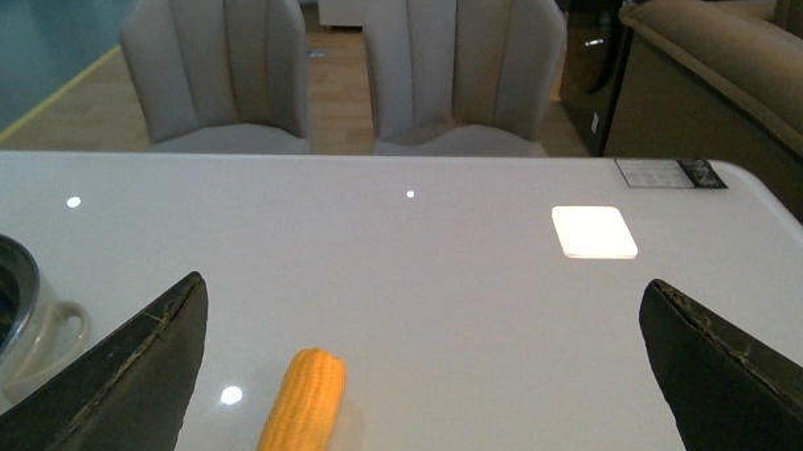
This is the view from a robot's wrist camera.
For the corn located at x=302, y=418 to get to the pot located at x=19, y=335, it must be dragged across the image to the left.
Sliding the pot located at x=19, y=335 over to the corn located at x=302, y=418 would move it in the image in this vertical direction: down.
